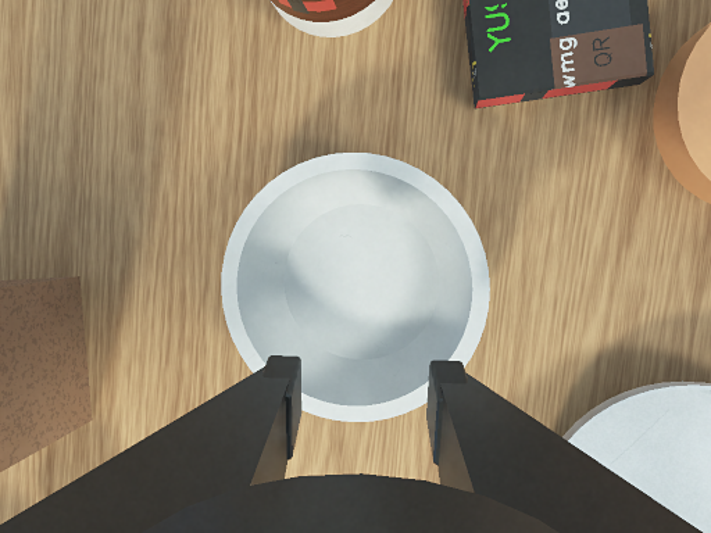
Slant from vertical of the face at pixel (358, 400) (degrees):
9
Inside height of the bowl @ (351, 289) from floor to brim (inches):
0.8
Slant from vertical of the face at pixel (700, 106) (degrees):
90
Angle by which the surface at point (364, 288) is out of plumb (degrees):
90
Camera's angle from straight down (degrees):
9
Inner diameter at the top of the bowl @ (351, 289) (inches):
2.8
